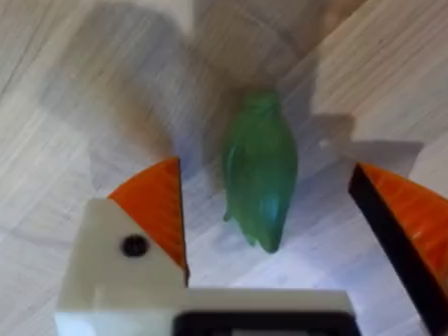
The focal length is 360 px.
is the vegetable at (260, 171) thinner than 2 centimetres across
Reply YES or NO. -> NO.
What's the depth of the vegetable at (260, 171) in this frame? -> 18.0 centimetres.
